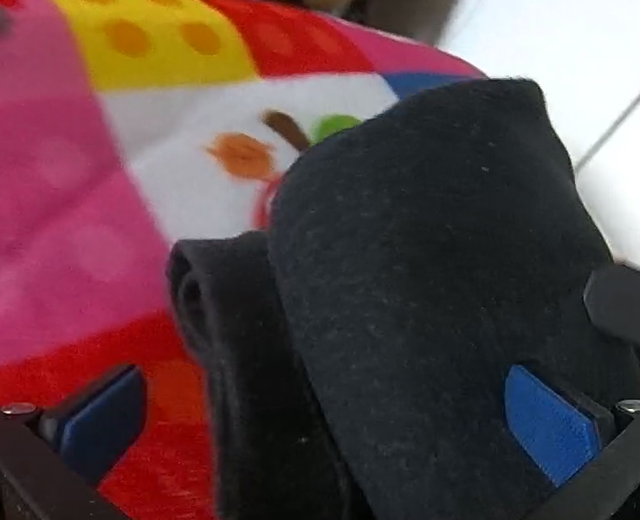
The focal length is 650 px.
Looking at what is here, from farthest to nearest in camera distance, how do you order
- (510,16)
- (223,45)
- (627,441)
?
(510,16), (223,45), (627,441)

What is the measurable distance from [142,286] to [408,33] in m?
0.938

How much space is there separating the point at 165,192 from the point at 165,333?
5.8 centimetres

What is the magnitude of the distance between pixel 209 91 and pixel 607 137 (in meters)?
0.452

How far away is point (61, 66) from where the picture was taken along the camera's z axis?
9.07 inches

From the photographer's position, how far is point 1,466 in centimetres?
7.7

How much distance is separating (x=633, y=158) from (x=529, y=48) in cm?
24.2

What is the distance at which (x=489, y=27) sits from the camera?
31.98 inches

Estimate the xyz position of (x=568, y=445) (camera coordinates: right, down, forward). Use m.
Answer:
(0.042, 0.032, 0.102)

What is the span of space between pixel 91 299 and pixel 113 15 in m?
0.139

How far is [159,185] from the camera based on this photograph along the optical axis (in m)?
0.230

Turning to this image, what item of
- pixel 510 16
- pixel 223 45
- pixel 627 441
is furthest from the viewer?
pixel 510 16

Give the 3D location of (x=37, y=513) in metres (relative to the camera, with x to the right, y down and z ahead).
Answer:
(-0.034, 0.031, 0.070)

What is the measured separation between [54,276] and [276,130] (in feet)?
0.424

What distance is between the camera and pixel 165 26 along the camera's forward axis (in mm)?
277

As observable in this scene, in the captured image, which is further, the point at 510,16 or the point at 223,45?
the point at 510,16

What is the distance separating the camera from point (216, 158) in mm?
254

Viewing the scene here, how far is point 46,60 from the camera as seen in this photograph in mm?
227

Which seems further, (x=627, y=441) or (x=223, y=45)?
(x=223, y=45)

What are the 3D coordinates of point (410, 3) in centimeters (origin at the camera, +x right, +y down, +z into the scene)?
(15.6, -44.0, 105.5)

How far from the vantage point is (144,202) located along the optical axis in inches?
8.75

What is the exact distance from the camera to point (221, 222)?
237 millimetres
